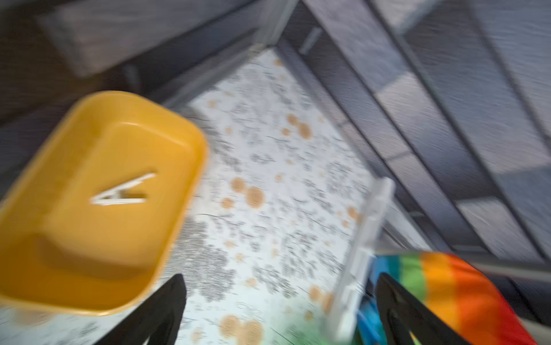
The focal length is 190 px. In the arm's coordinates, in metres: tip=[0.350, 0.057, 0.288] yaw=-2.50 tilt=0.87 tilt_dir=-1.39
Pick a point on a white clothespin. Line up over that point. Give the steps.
White clothespin: pixel (110, 197)
Spot straight below the gripper: (204, 246)
Gap right in the picture ≈ -0.135 m
Gap up in the picture ≈ 0.066 m
Picture right, in the arm's axes = (cos(yaw), sin(yaw)) = (cos(-2.50), sin(-2.50)) = (-0.801, -0.598)
Picture up, in the arm's axes = (-sin(yaw), cos(yaw)) = (0.598, -0.801)
Move = gap right · picture right + gap up · picture up = -0.135 · (-0.801, -0.598) + 0.066 · (0.598, -0.801) = (0.148, 0.028) m
Goal = tip + move = (0.350, 0.057) + (0.148, 0.028) = (0.498, 0.085) m
Length of the move = √(0.148² + 0.028²) = 0.151 m
Lined up already (within 0.02 m)? 0.151 ≥ 0.02, so no
